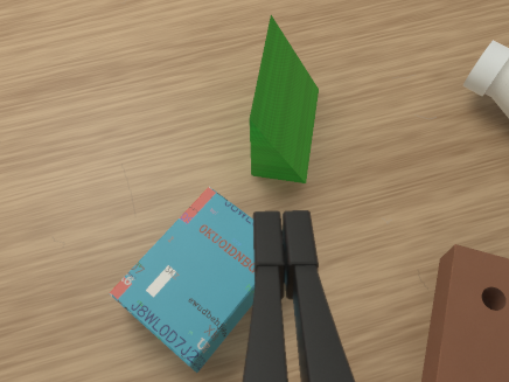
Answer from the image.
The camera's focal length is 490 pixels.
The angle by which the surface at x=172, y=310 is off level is 0 deg.
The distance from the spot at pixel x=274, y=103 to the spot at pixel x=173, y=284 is 110 millimetres.
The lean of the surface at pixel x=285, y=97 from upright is 29 deg.
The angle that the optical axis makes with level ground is 64 deg.
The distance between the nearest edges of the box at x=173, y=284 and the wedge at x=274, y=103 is 31 millimetres.
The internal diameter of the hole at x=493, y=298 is 11 millimetres.
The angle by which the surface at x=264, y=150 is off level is 90 deg.
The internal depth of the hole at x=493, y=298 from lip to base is 17 millimetres.
